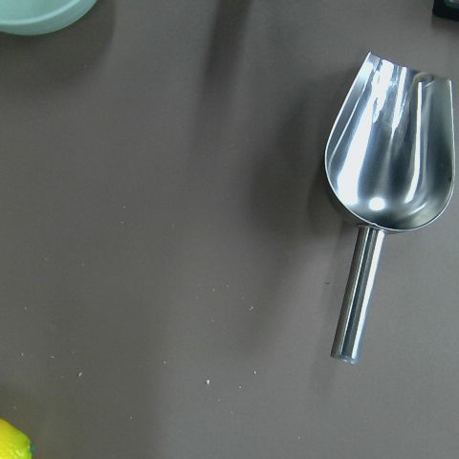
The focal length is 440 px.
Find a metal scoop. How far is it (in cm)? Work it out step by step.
Location: (389, 152)
Edge pixels: (338, 208), (444, 208)
Apparent span = 444 - 338 = 106 px
True span ~ 7.7 cm
Distance = focal length * true span / apparent span = 440 * 7.7 / 106 = 32.0 cm
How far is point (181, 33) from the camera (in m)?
0.352
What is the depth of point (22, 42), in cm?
34.4
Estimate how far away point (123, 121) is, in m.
0.346
